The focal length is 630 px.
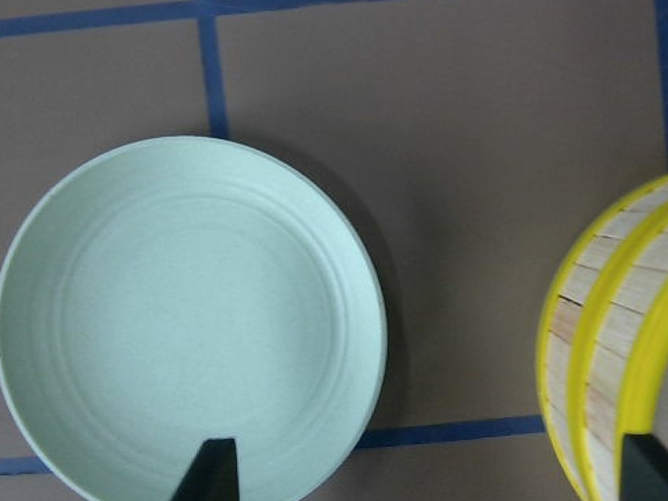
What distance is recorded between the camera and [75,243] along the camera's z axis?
1.128 feet

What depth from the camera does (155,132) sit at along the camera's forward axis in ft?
1.136

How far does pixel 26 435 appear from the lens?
0.336m

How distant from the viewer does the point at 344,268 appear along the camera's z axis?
32.8cm

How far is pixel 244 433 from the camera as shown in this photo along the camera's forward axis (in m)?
0.350

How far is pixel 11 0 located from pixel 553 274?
330mm

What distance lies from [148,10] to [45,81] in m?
0.069

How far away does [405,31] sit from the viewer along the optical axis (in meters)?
0.331

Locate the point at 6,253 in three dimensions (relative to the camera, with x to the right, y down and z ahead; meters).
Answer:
(-0.180, 0.002, 0.358)

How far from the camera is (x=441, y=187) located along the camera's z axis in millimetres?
335

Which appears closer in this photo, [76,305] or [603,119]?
[603,119]

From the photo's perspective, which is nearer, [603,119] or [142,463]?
[603,119]

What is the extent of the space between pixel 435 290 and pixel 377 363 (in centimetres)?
5.3

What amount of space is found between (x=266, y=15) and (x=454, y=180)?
135 mm

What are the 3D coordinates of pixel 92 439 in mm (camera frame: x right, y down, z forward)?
(-129, 101, 350)

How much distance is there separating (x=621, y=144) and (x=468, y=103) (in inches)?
3.35

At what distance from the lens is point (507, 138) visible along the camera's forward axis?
330mm

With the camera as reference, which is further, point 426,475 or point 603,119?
point 426,475

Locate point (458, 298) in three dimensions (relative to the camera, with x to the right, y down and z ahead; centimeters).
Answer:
(6.8, 2.6, 33.8)

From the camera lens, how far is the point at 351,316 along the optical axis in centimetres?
33.2

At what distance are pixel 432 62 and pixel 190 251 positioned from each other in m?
0.166
